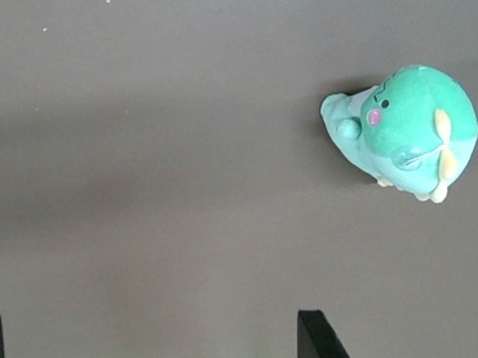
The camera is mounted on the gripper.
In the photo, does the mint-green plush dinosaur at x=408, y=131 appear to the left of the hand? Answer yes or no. No.
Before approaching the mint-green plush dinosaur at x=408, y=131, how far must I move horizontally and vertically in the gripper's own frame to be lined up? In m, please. 0.220m right; 0.033m up.
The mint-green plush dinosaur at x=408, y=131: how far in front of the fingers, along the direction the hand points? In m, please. 0.298m.
